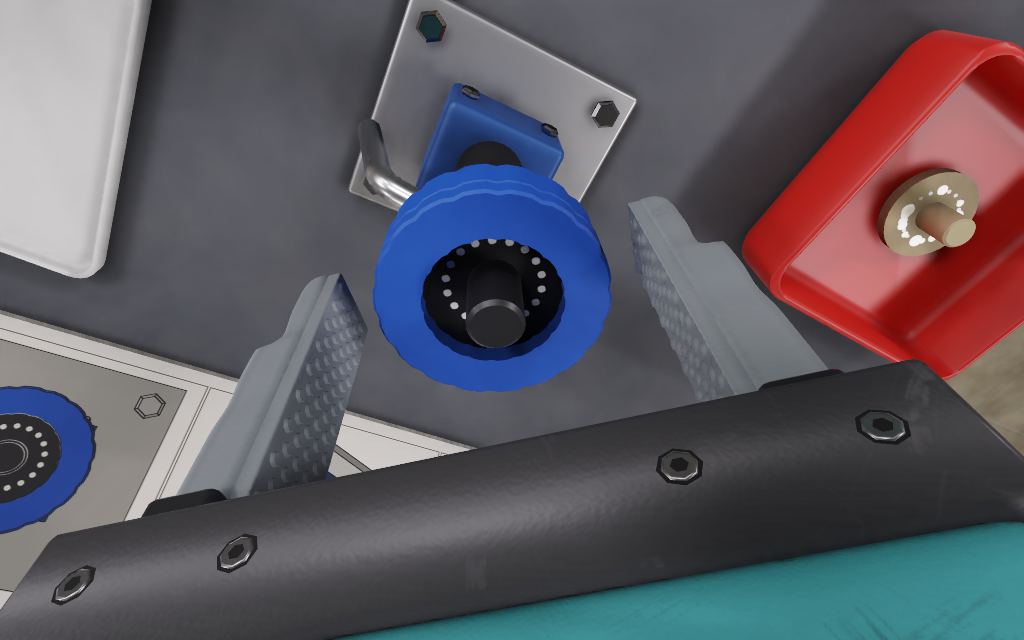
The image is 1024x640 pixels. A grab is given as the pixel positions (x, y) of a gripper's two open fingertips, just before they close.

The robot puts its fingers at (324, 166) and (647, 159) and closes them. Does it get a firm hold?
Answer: No

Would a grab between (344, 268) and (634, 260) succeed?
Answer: Yes

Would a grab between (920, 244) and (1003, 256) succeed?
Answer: No

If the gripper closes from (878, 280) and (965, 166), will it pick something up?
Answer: Yes

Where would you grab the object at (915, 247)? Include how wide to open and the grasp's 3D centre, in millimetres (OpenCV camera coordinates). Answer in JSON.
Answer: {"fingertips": [[887, 191], [980, 236]], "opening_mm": 62, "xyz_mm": [202, -50, 265]}

